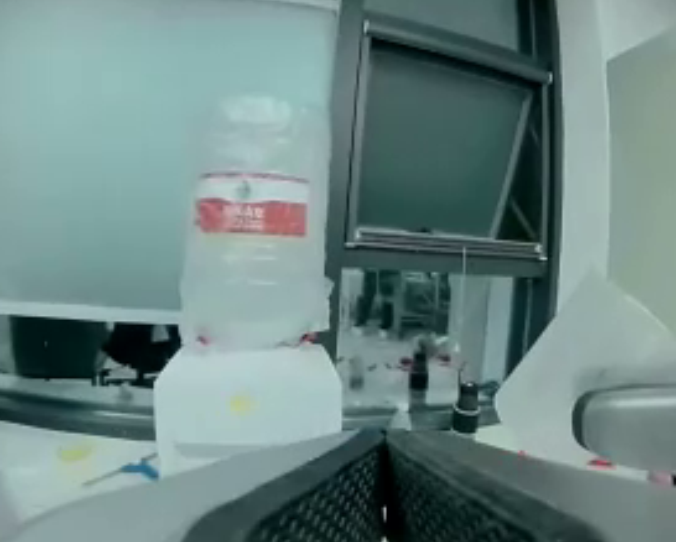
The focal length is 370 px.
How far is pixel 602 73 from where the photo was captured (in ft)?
3.580

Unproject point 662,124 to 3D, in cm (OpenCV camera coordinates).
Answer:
(101.2, -45.2, 87.1)

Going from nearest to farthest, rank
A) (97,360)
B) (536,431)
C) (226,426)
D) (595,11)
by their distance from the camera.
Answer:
(536,431) → (226,426) → (595,11) → (97,360)

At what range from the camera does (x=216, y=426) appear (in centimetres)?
56.8

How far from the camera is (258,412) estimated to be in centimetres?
57.9

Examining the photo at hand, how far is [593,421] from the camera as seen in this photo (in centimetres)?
10.6

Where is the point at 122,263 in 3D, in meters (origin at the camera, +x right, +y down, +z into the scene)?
(-0.729, -0.018, 1.193)

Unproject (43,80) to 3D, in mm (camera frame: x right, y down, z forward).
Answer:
(-1072, -657, 1074)

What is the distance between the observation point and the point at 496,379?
1.693m

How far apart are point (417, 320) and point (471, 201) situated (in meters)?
0.597

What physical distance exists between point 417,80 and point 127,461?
66.91 inches

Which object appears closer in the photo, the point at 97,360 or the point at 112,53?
the point at 112,53

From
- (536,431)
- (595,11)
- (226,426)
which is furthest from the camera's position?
(595,11)

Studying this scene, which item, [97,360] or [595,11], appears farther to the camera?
[97,360]

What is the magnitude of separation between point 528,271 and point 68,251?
170.5 cm

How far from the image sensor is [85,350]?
5.146 feet

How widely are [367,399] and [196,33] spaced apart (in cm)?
159.5

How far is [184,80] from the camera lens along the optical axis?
117.2 centimetres

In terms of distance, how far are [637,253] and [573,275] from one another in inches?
11.98

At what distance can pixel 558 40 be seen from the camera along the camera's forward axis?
4.284ft

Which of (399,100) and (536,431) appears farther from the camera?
(399,100)

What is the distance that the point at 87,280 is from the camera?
1.177m

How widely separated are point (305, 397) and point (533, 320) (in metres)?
1.235
